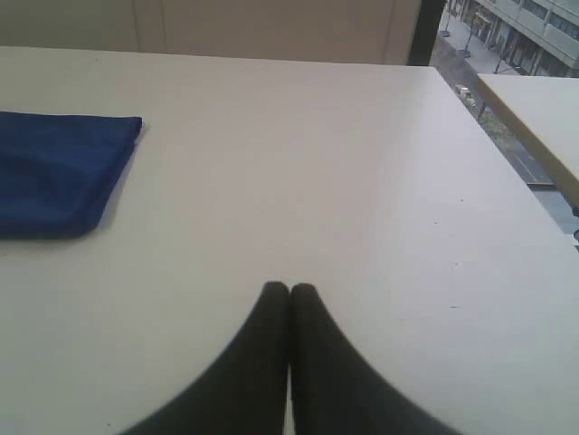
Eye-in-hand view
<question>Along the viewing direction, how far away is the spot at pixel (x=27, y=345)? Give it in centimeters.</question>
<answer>Measured from the camera, the spot at pixel (x=27, y=345) is 27.6 centimeters away.</answer>
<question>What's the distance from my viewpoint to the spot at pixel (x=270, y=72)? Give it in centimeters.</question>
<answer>Seen from the camera, the spot at pixel (x=270, y=72) lies at a depth of 65.5 centimeters.</answer>
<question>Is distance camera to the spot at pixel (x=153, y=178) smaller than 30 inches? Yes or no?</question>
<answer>yes</answer>
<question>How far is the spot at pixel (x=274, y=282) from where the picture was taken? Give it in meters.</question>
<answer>In camera coordinates, the spot at pixel (x=274, y=282) has a depth of 0.325 meters.</answer>
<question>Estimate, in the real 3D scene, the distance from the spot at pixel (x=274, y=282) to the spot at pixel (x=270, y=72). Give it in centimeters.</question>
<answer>In the real scene, the spot at pixel (x=274, y=282) and the spot at pixel (x=270, y=72) are separated by 41.2 centimeters, point to point.</answer>
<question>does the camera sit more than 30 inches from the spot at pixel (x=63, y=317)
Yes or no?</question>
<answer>no</answer>
